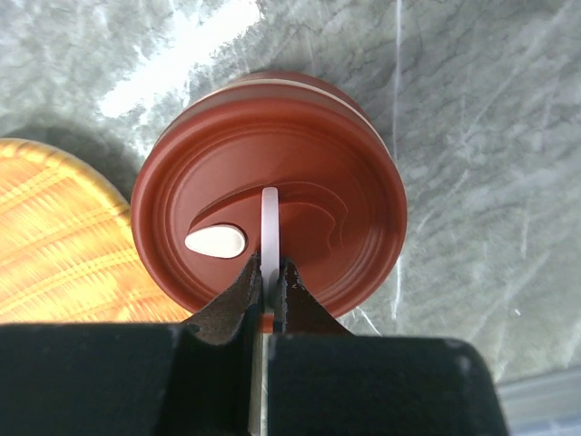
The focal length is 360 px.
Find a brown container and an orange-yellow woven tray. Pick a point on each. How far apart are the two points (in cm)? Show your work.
Brown container: at (283, 131), depth ≈ 12.6 cm
Orange-yellow woven tray: at (71, 267), depth ≈ 25.3 cm
Offset across the image ≈ 16.8 cm
Depth offset = 25.3 - 12.6 = 12.7 cm
Distance = √(offset across the image² + depth offset²) = √(16.8² + 12.7²) = 21.1 cm
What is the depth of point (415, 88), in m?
0.178
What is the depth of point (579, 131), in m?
0.181
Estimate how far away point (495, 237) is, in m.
0.217
